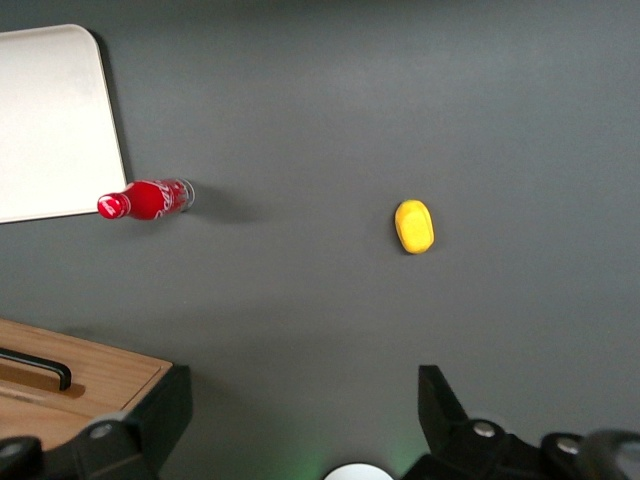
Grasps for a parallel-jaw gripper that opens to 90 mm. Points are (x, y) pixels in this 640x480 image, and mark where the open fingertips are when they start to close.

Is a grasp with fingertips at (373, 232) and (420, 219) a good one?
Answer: No

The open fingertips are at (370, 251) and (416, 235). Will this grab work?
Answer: No

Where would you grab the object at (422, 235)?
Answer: [[388, 230], [434, 220]]

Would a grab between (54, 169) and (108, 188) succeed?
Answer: No

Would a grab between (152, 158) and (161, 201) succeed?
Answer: No

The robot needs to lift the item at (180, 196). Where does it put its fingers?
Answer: [[126, 182], [135, 224]]

